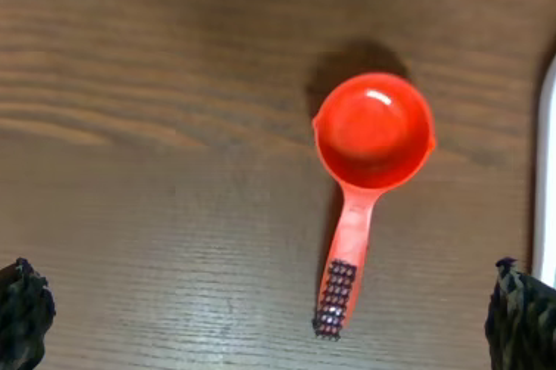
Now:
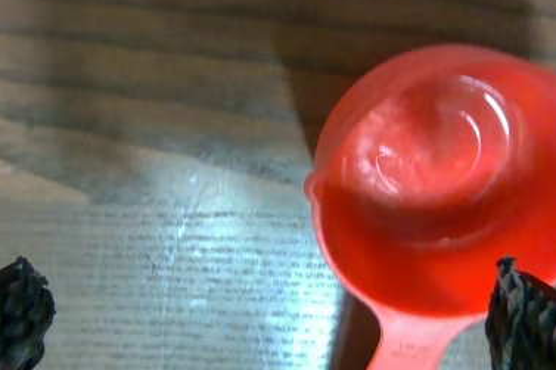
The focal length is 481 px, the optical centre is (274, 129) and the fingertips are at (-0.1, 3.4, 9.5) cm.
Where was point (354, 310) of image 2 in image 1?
[333, 196]
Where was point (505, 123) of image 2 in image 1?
[396, 113]
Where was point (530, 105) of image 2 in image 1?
[403, 102]
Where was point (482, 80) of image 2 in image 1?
[384, 92]
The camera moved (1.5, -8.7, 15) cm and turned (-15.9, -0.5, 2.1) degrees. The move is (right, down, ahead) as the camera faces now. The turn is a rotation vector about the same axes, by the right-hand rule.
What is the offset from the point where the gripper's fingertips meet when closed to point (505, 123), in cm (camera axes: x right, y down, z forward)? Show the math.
Same point in image 1: (396, 113)
Lens distortion: small
Without the rotation = (396, 113) rotated by (15.9, 0.5, -2.1) degrees = (404, -31)
Shift in y = -31 - 123 = -154 px
Pixels from centre = -31 - 129 = -160 px
Depth = (focal length × move down - pixels from centre × move ahead) / shift = (481 × (-8.7) - (-160) × 15) / (-154) = (-4184.7 - (-2400)) / (-154) = -1784.7 / (-154) = 11.6 cm
Right of the camera = (x - centre x) × depth / focal length = (505 - 274) × 11.6 / 481 = 5.6 cm
Down from the camera = (y - centre y) × depth / focal length = (123 - 129) × 11.6 / 481 = -0.1 cm
From the fingertips = (right, down, depth) - fingertips = (5.6, -0.1, 11.6) - (-0.1, 3.4, 9.5) = (5.7, -3.5, 2.1) cm
Between the fingers? no
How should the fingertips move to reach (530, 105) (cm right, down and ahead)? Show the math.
Same point in image 1: (403, 102)
Lens distortion: small
Without the rotation = (403, 102) rotated by (15.9, 0.5, -2.1) degrees = (411, -43)
Shift in y = -43 - 105 = -148 px
Pixels from centre = -43 - 129 = -172 px
Depth = (focal length × move down - pixels from centre × move ahead) / shift = (481 × (-8.7) - (-172) × 15) / (-148) = (-4184.7 - (-2580)) / (-148) = -1604.7 / (-148) = 10.8 cm
Right of the camera = (x - centre x) × depth / focal length = (530 - 274) × 10.8 / 481 = 5.7 cm
Down from the camera = (y - centre y) × depth / focal length = (105 - 129) × 10.8 / 481 = -0.5 cm
From the fingertips = (right, down, depth) - fingertips = (5.7, -0.5, 10.8) - (-0.1, 3.4, 9.5) = (5.8, -3.9, 1.3) cm
Between the fingers? no
